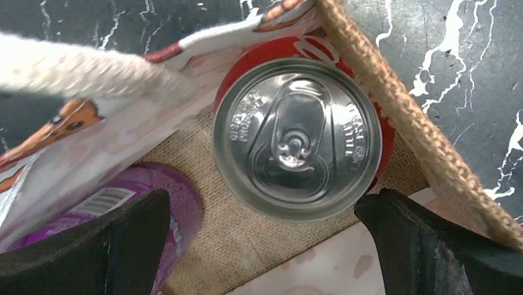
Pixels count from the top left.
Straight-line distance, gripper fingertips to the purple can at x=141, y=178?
4.3 in
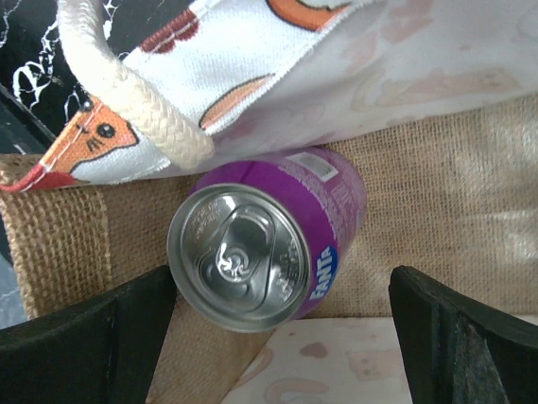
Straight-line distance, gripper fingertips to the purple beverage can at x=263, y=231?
1.3 in
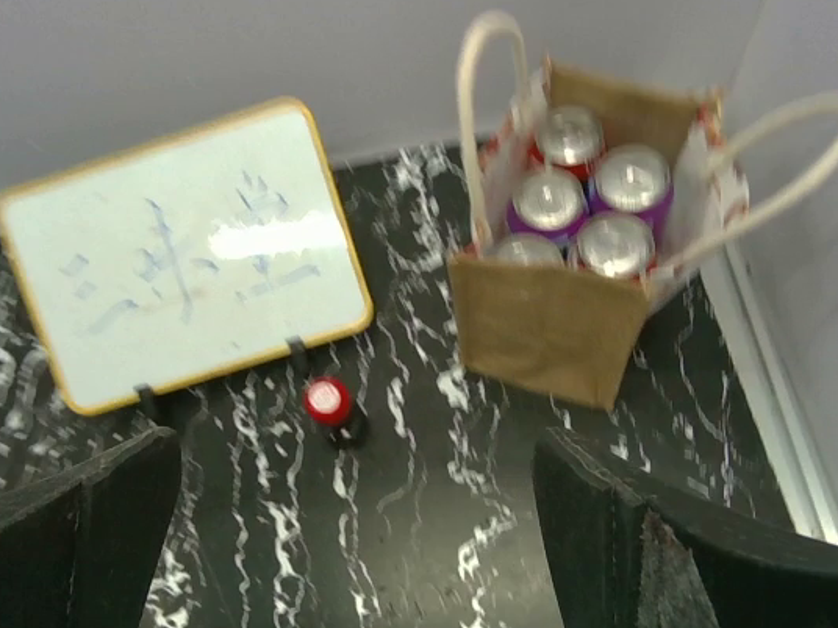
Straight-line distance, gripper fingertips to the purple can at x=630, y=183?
15.7 in
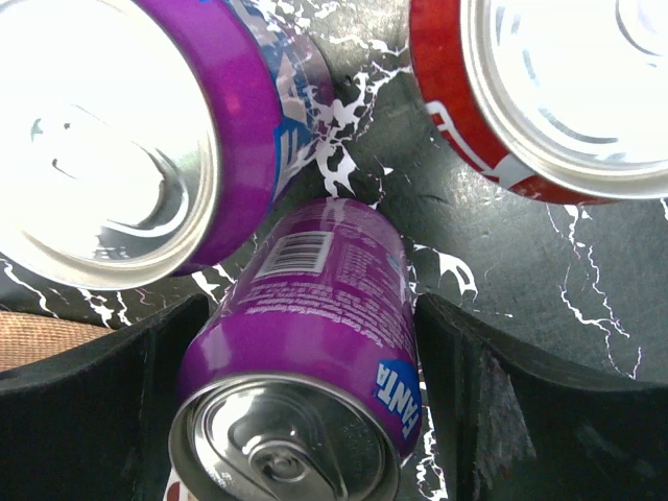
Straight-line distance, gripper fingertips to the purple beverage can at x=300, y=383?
2.7 in
